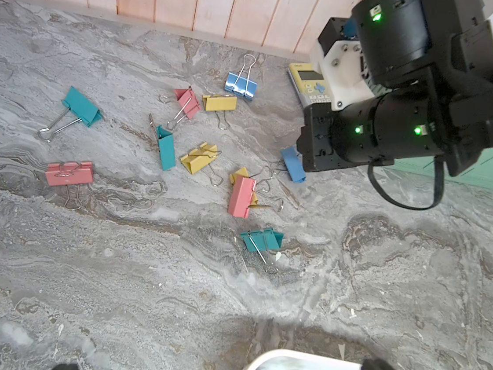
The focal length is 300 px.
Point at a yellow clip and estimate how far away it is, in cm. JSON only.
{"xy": [199, 158], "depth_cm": 40.6}
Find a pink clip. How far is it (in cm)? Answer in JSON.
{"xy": [73, 173], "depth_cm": 35.7}
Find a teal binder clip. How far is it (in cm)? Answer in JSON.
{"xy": [78, 105], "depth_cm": 40.5}
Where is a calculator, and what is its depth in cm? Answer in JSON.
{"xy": [310, 85], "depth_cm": 51.9}
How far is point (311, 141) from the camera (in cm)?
29.7
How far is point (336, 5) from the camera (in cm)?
53.1
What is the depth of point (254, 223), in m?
0.406
